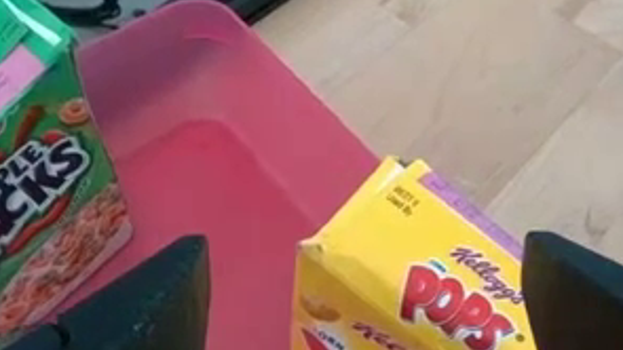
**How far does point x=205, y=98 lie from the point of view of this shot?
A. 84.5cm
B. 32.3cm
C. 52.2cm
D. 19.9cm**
B.

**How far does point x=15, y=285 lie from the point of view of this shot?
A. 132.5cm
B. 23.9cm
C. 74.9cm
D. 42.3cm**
B.

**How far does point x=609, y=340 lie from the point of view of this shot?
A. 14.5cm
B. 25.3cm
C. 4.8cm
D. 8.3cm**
D.

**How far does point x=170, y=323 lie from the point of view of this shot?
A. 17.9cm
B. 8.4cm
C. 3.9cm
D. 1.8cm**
B.

